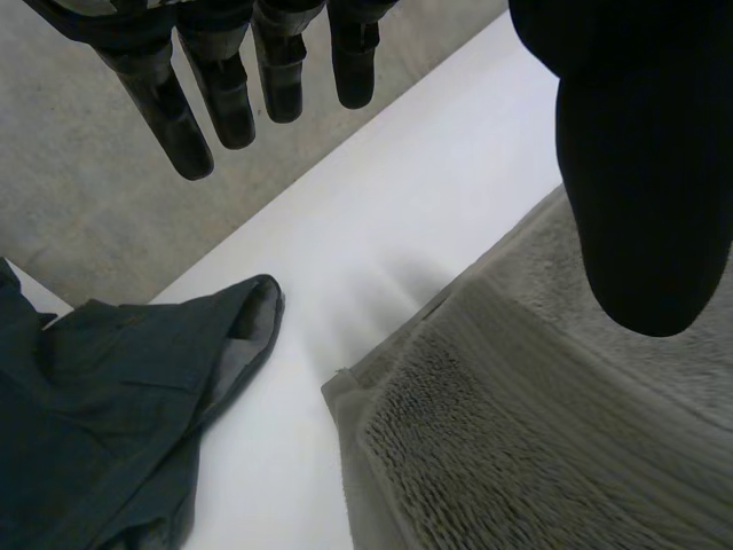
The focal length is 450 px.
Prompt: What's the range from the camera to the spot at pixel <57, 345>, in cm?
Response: 36 cm

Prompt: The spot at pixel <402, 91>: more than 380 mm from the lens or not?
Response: Yep

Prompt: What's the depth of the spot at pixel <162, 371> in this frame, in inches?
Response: 11 in

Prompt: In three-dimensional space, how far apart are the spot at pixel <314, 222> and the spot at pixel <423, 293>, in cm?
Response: 23 cm

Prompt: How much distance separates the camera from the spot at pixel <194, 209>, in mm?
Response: 606 mm

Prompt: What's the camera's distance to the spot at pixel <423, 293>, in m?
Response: 0.26 m

